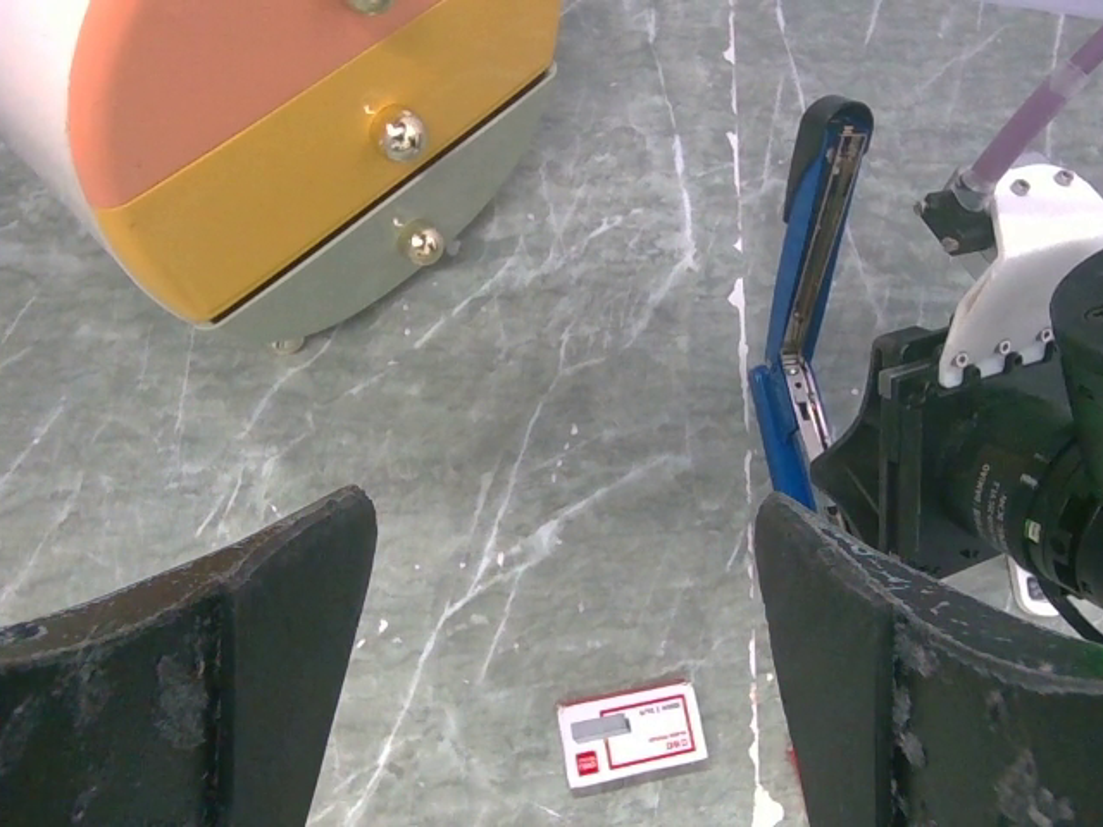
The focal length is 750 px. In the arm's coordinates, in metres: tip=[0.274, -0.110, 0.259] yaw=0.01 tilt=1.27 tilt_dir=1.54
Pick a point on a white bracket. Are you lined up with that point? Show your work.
White bracket: at (1053, 216)
Going straight down, the gripper lands at: (507, 630)
Offset right in the image: about 0.162 m
Offset up in the image: about 0.113 m
Image right, in the arm's axes = (cos(yaw), sin(yaw)) = (cos(0.01), sin(0.01)) = (1.000, 0.010)
Image up, in the arm's axes = (-sin(yaw), cos(yaw)) = (-0.010, 1.000)
Move = offset right * image right + offset up * image up = 0.162 * (1.000, 0.010) + 0.113 * (-0.010, 1.000) = (0.161, 0.115) m
Target = tip + move = (0.274, -0.110) + (0.161, 0.115) = (0.435, 0.005) m
Length of the move = sqrt(0.161^2 + 0.115^2) = 0.198 m
Lined up (within 0.02 m)? 0.198 >= 0.02, so no
